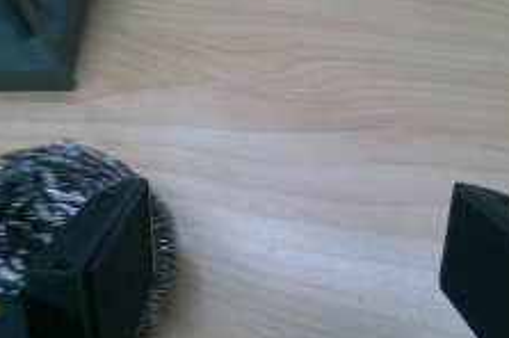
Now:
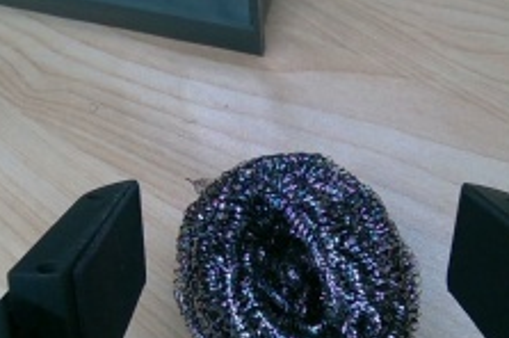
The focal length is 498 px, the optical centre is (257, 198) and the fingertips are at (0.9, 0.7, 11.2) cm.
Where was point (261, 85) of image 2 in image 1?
[74, 113]
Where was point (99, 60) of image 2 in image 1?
out of view
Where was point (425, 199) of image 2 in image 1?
[209, 175]
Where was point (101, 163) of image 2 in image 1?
out of view
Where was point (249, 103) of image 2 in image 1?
[65, 130]
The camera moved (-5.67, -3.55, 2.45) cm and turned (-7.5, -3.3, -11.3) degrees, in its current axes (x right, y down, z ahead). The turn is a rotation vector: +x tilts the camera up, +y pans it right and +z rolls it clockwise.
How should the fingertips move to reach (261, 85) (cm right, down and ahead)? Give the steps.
Match in image 1: (74, 113)
Lens distortion: small
Corrected for the turn = (74, 113) rotated by (7.5, 3.3, 11.3) degrees = (127, 14)
Shift in x = 127 - 261 = -134 px
Pixels from centre = 127 - 257 = -130 px
Depth = (focal length * move right - pixels from centre * move ahead) / shift = (498 * (-5.67) - (-130) * 2.45) / (-134) = (-2823.66 - (-318.5)) / (-134) = -2505.16 / (-134) = 18.7 cm
Right of the camera = (x - centre x) * depth / focal length = (261 - 257) * 18.7 / 498 = 0.2 cm
Down from the camera = (y - centre y) * depth / focal length = (85 - 198) * 18.7 / 498 = -4.2 cm
Offset = (right, down, depth) - fingertips = (0.2, -4.2, 18.7) - (0.9, 0.7, 11.2) = (-0.7, -4.9, 7.5) cm
Is that point where the fingertips would close? no
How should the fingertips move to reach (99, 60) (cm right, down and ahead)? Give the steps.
Match in image 1: out of view, so can't triangulate
Depth by eye ≈ 19.5 cm
Right of the camera = (x - centre x) * depth / focal length = (99 - 257) * 19.5 / 498 = -6.2 cm
Down from the camera = (y - centre y) * depth / focal length = (60 - 198) * 19.5 / 498 = -5.4 cm
Offset = (right, down, depth) - fingertips = (-6.2, -5.4, 19.5) - (0.9, 0.7, 11.2) = (-7.1, -6.1, 8.3) cm
Is that point where the fingertips would close? no
